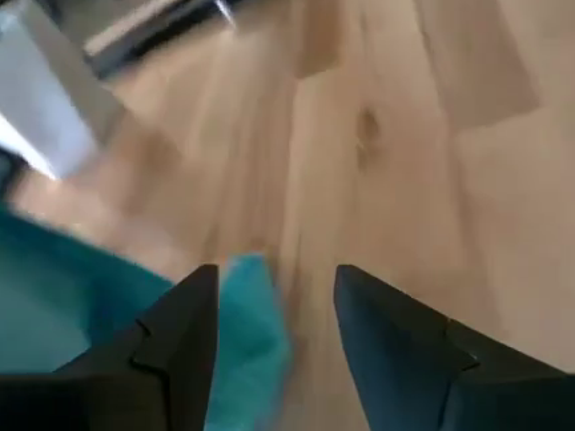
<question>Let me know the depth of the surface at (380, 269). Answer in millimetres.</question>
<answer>Somewhere near 195 millimetres.</answer>
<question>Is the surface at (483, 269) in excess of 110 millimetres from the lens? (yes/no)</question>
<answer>Yes</answer>
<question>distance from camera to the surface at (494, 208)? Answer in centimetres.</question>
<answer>The depth is 18.5 centimetres.</answer>
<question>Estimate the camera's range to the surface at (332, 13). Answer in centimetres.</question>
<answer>About 35.1 centimetres.</answer>
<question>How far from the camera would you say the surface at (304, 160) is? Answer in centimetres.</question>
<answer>26.3 centimetres, roughly.</answer>
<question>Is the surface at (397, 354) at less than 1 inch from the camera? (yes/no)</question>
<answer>No</answer>
